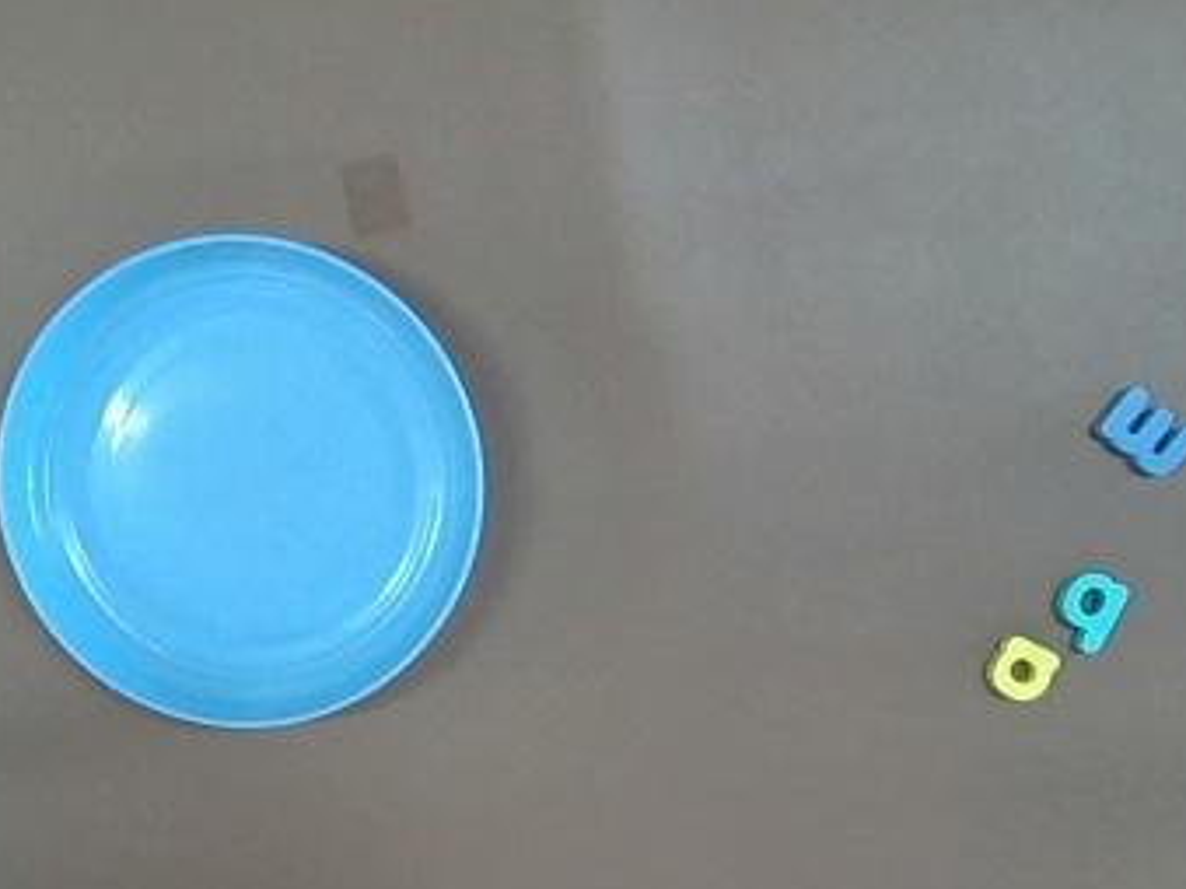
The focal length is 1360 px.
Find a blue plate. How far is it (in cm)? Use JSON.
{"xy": [239, 467], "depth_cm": 56.2}
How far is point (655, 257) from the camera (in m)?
0.55
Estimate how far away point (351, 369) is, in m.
0.55
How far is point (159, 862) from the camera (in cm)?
59.6
